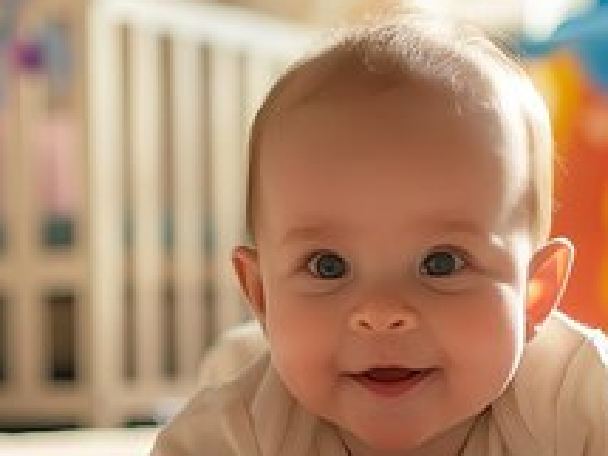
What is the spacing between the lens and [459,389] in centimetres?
75

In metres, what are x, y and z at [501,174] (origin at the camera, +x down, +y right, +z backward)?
(-0.02, 0.09, -0.77)

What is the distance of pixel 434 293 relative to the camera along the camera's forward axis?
0.75 meters

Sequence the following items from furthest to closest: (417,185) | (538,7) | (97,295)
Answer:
(538,7) > (97,295) > (417,185)

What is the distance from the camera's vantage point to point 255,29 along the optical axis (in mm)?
2799

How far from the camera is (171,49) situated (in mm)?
2631

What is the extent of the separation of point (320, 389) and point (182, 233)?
1838 millimetres

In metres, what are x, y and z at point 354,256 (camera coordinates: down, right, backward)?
(0.01, 0.02, -0.75)

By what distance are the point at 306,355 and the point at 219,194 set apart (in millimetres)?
1984

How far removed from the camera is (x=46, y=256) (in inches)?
96.7

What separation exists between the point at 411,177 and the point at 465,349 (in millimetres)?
82

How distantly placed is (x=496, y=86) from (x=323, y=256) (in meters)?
0.11

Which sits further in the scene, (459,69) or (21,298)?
(21,298)

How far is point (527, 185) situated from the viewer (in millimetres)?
786

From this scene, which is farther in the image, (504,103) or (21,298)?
(21,298)

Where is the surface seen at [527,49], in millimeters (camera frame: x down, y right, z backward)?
(-262, 328, -2479)

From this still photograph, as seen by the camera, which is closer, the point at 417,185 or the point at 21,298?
the point at 417,185

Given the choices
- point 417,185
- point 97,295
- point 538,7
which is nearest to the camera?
point 417,185

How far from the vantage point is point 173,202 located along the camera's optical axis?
2655mm

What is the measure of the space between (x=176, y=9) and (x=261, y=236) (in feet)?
5.98

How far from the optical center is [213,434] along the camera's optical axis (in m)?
0.81

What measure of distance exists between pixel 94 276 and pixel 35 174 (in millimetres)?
263

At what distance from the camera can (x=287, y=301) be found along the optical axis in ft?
2.51
